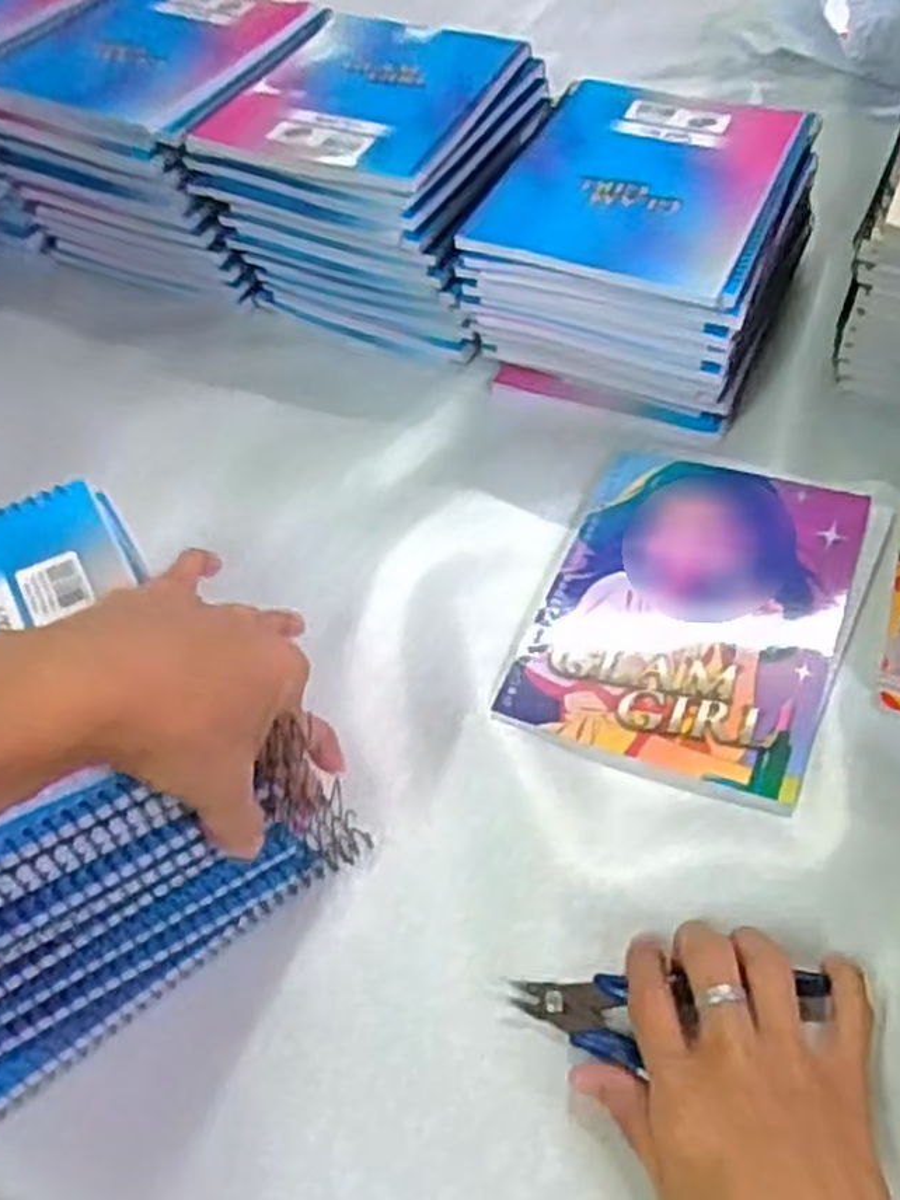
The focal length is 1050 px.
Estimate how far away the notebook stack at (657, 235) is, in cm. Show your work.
Opposite edges: (705, 98), (590, 397)
True size ≈ 19.9 cm
Size in the image = √((705 − 590)² + (397 − 98)²) = 320 px
Depth = focal length × true size / size in the image = 1050 × 19.9 / 320 = 65.3 cm
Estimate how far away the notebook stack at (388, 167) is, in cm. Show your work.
Opposite edges: (190, 181), (543, 66)
True size ≈ 25.1 cm
Size in the image = √((543 − 190)² + (181 − 66)²) = 371 px
Depth = focal length × true size / size in the image = 1050 × 25.1 / 371 = 71.0 cm
